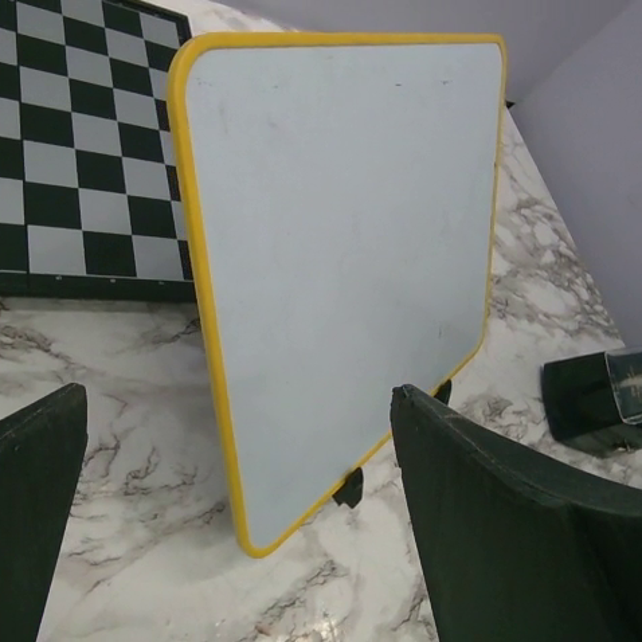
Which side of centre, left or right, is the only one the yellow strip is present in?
left
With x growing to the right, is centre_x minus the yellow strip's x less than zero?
no
